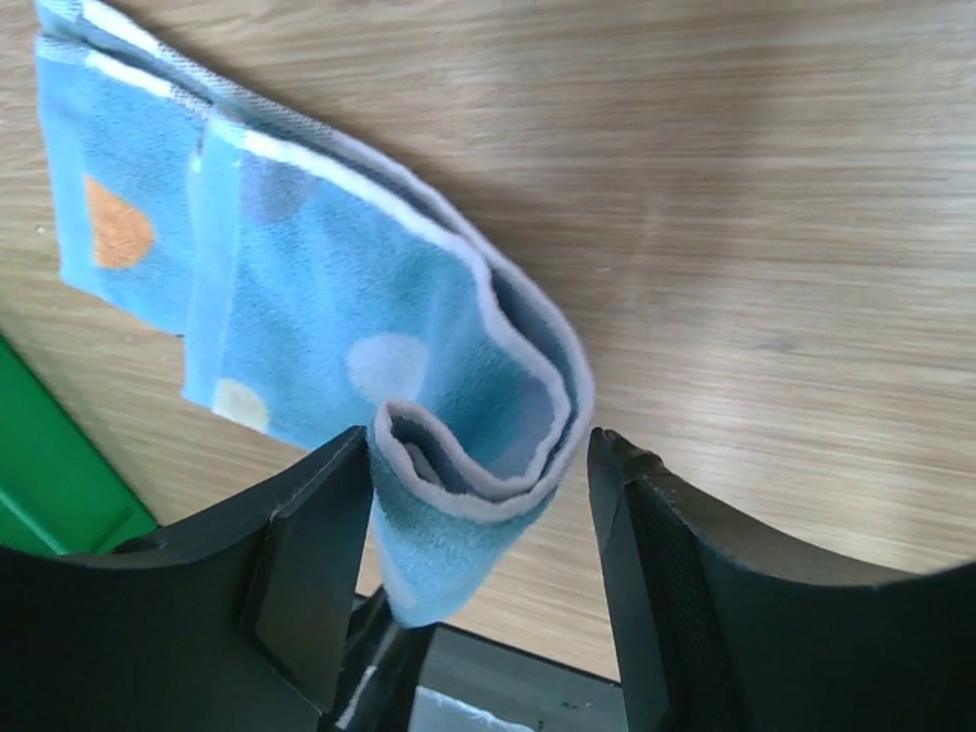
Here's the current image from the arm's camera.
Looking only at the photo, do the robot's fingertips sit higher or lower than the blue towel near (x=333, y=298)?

lower

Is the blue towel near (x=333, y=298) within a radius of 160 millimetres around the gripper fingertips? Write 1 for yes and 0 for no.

1

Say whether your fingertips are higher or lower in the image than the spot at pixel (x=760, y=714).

higher

